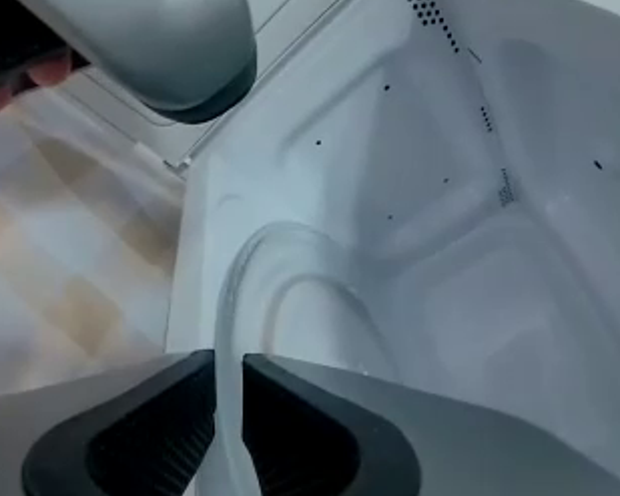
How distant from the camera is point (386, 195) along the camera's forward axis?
0.973ft

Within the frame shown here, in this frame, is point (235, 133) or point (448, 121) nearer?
point (235, 133)

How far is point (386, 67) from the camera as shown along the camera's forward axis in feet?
0.586

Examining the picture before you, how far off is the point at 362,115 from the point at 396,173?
0.253 feet

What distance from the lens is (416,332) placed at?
336 millimetres

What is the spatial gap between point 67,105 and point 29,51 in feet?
0.514

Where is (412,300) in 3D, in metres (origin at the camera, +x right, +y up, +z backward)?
(0.117, -0.060, -0.355)

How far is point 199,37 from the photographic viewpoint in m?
0.033

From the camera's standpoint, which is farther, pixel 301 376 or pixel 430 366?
pixel 430 366

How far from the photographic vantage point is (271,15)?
14.0cm

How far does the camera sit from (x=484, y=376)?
277 mm

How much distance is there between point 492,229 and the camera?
0.322 metres

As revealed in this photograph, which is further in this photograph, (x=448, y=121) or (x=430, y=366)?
(x=430, y=366)

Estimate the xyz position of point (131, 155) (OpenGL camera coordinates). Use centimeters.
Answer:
(-12.6, 6.5, -18.4)

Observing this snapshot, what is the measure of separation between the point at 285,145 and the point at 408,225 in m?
0.179

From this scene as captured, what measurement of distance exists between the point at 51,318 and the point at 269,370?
0.321ft

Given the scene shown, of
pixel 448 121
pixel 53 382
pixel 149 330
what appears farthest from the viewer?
pixel 448 121

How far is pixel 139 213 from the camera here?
17.2cm

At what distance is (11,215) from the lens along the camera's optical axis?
99 millimetres

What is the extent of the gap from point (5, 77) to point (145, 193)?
14.5 cm

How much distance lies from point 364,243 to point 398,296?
0.083 metres

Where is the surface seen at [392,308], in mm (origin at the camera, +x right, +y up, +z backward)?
(94, -68, -355)

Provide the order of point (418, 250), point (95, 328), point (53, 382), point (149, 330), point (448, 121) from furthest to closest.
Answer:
point (418, 250) > point (448, 121) > point (149, 330) > point (95, 328) > point (53, 382)
